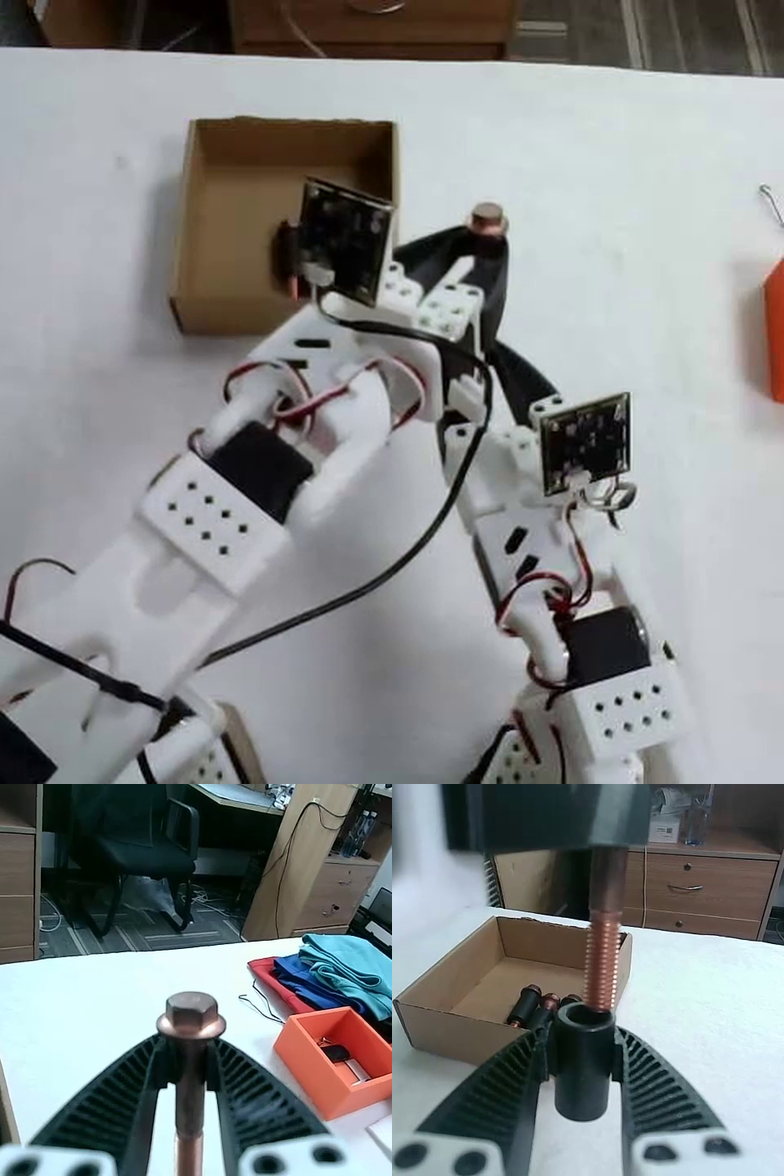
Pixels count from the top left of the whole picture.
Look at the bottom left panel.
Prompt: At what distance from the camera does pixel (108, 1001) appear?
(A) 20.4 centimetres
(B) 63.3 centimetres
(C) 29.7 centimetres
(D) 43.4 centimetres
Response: D

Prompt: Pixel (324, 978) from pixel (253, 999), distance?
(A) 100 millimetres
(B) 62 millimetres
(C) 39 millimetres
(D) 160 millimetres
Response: A

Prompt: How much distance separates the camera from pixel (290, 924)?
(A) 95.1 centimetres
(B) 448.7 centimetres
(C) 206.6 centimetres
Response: C

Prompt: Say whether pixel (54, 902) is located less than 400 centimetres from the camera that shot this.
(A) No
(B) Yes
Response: B

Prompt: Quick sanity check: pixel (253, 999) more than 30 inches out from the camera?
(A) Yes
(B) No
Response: B

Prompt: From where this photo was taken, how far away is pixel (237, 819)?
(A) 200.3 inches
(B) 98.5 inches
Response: B

